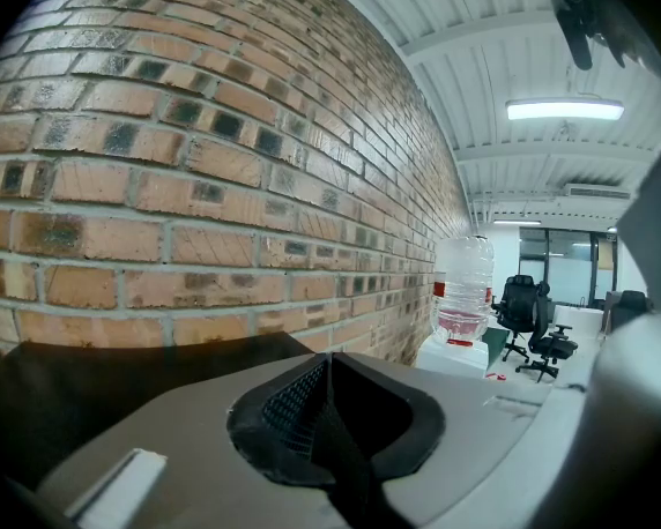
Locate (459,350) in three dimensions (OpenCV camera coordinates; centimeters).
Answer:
(51.1, 34.4, 56.5)

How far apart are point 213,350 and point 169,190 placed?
0.215 metres

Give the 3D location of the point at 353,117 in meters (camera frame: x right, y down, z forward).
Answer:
(0.062, -0.392, 0.377)

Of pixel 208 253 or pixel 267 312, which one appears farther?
pixel 267 312

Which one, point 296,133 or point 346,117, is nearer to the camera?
point 296,133

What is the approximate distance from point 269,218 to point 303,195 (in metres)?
0.081

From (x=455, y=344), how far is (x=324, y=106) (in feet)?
2.978

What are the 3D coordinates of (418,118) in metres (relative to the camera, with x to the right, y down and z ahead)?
(0.509, -0.830, 0.752)

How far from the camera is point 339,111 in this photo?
0.341 meters

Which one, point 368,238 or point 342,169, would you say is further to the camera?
point 368,238

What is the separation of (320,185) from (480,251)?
65.9 cm

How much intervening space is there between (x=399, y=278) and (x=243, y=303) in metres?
0.537

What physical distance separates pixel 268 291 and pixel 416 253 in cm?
67.1

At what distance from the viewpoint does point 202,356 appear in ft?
0.563

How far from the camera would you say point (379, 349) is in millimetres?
571

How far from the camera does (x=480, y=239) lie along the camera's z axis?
554mm

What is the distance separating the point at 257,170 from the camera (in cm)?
23.8

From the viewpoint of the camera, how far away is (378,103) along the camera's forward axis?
46.1cm

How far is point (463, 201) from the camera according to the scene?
2215 millimetres

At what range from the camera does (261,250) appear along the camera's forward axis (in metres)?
0.260

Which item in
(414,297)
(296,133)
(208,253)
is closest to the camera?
(208,253)

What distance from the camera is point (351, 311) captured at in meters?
0.434

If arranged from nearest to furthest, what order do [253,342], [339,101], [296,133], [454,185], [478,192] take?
[253,342], [296,133], [339,101], [454,185], [478,192]
